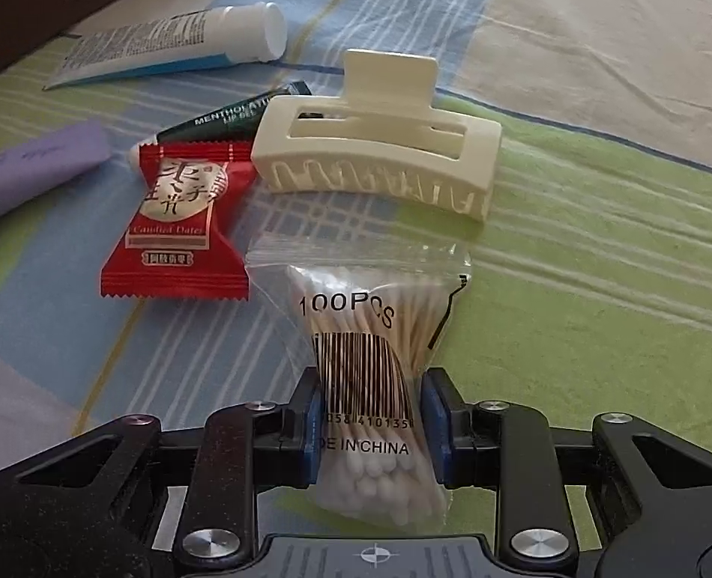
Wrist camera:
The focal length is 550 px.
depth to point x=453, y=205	19.2 cm
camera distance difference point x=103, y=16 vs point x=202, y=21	5.3 cm
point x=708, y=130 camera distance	20.8 cm
